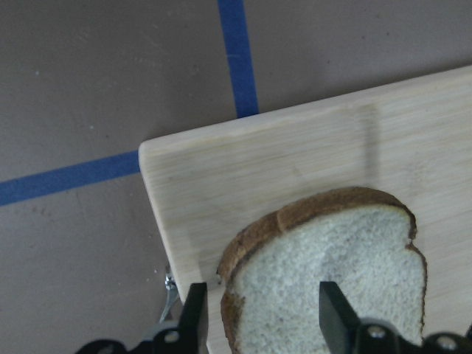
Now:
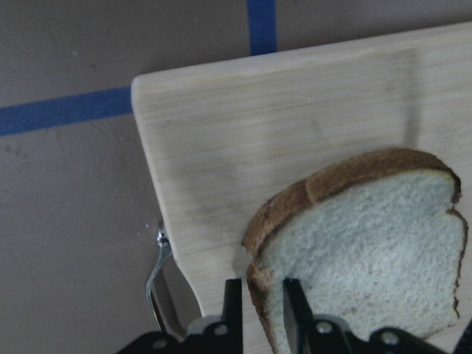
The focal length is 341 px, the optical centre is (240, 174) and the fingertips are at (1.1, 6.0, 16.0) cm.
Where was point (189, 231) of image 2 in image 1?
[193, 273]
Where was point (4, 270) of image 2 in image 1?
[26, 320]
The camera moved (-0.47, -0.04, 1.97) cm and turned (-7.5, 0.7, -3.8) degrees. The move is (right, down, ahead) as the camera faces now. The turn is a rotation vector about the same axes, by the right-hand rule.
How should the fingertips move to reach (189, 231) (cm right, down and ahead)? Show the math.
Same point in image 1: (193, 273)
Lens distortion: small
With the camera's turn undone = (193, 273) rotated by (7.5, -0.7, 3.8) degrees = (185, 223)
Disparity in y = 223 − 231 = -8 px, too small to triangulate
Depth by eye ≈ 14.1 cm
Right of the camera = (x − centre x) × depth / focal length = (189 − 240) × 14.1 / 341 = -2.1 cm
Down from the camera = (y − centre y) × depth / focal length = (231 − 174) × 14.1 / 341 = 2.4 cm
Offset = (right, down, depth) − fingertips = (-2.1, 2.4, 14.1) − (1.1, 6.0, 16.0) = (-3.2, -3.6, -1.9) cm
Between the fingers? no
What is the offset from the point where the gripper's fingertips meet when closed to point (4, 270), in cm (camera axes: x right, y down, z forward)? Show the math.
Same point in image 1: (26, 320)
Lens distortion: small
With the camera's turn undone = (26, 320) rotated by (7.5, -0.7, 3.8) degrees = (22, 257)
Disparity in x = 22 − 4 = 18 px
Pixels from centre = 22 − 240 = -218 px
Depth = (focal length × move right − pixels from centre × move ahead) / disparity = (341 × (-0.47) − (-218) × 1.97) / 18 = (-160.27 − (-429.46)) / 18 = 269.19 / 18 = 15.0 cm
Right of the camera = (x − centre x) × depth / focal length = (4 − 240) × 15.0 / 341 = -10.4 cm
Down from the camera = (y − centre y) × depth / focal length = (270 − 174) × 15.0 / 341 = 4.2 cm
Offset = (right, down, depth) − fingertips = (-10.4, 4.2, 15.0) − (1.1, 6.0, 16.0) = (-11.5, -1.8, -1.0) cm
Between the fingers? no
